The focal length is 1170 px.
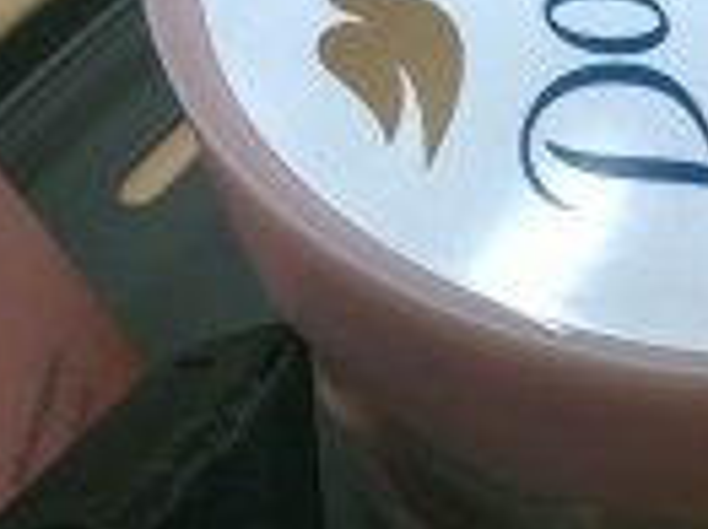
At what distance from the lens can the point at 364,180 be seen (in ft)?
0.24

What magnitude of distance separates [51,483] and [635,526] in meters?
0.04

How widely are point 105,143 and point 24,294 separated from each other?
7.8 cm

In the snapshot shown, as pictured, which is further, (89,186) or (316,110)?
(89,186)

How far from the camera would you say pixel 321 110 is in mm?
75

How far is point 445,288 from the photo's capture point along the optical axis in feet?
0.22

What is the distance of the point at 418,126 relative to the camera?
7.3cm

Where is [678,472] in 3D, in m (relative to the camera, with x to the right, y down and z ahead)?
(0.019, 0.013, 0.068)

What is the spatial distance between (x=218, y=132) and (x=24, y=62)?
0.451 feet

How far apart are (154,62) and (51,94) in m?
0.02

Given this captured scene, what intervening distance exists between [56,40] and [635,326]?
160mm

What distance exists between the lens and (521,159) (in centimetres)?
7.1

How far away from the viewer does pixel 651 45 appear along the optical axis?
0.07 meters

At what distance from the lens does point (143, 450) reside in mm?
79

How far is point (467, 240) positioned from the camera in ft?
0.23

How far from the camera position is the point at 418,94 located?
0.244 ft

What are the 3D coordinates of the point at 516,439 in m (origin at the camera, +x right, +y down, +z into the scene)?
(0.010, 0.011, 0.073)

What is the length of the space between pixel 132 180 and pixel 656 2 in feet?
0.42

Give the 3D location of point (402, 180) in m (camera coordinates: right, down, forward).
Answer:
(0.003, -0.005, 0.072)
